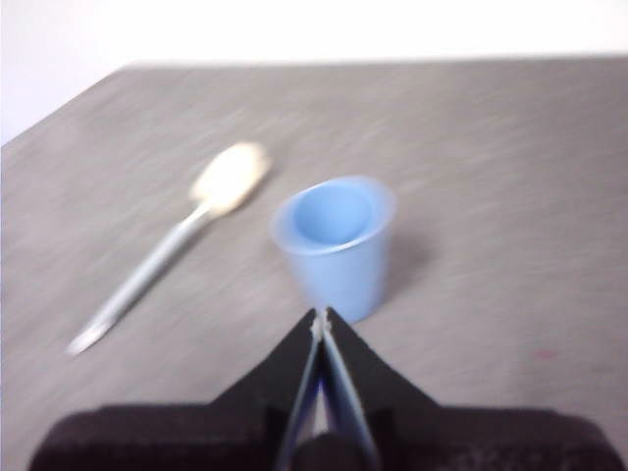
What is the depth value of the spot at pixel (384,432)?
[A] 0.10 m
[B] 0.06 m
B
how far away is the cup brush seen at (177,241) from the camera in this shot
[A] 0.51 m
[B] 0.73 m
A
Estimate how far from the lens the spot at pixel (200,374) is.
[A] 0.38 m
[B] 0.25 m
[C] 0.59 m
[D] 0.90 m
A
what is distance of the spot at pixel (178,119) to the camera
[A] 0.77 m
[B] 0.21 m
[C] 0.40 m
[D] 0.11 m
A
